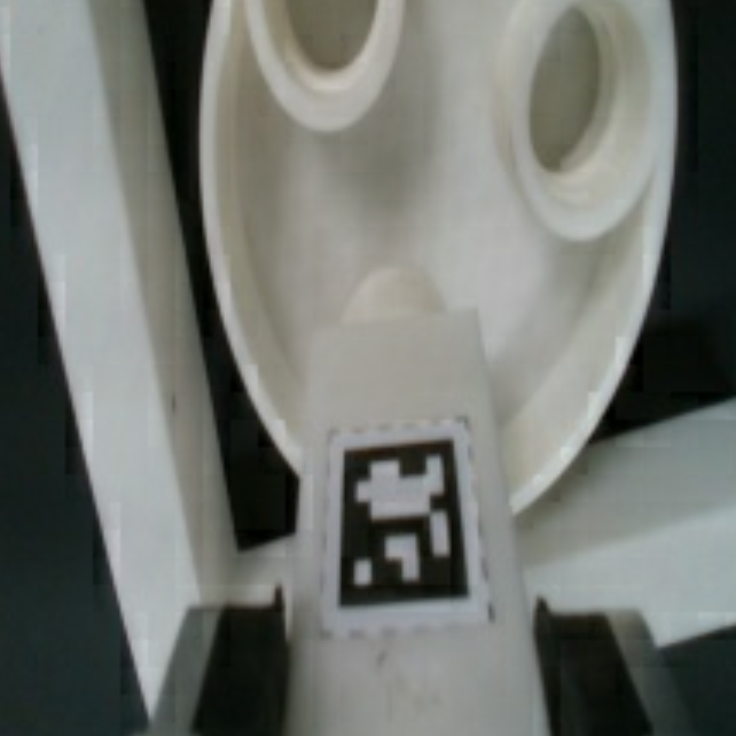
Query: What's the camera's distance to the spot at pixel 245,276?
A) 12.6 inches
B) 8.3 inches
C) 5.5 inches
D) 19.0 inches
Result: C
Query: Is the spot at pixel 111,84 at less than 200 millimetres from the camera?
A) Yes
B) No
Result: A
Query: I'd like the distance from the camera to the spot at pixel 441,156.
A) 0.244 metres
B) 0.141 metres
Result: B
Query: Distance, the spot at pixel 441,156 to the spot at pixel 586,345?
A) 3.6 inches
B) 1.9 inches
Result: B
